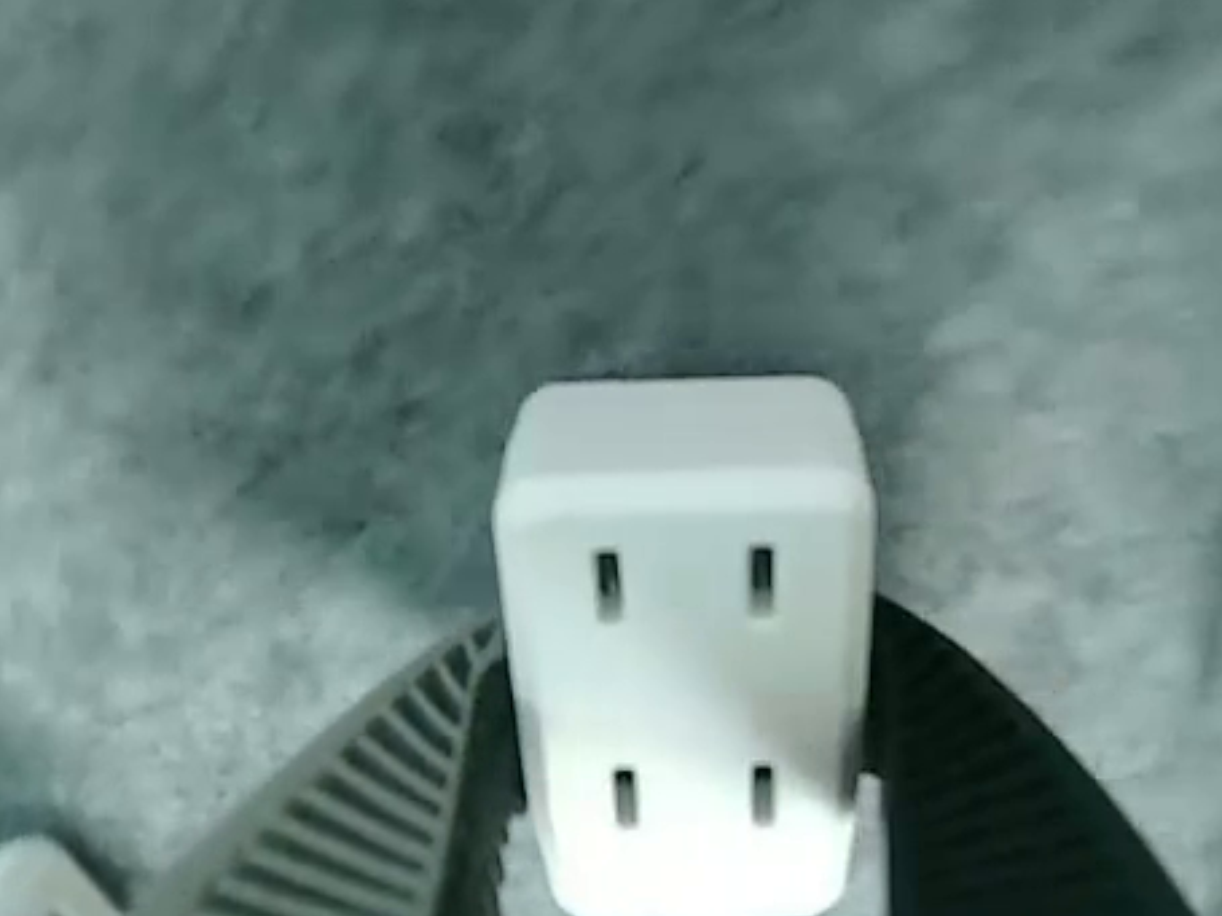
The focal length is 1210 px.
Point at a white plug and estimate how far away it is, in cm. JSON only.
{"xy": [683, 522], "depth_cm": 9.7}
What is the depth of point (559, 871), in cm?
11.4
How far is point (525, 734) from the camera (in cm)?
10.8
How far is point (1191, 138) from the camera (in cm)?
10.9
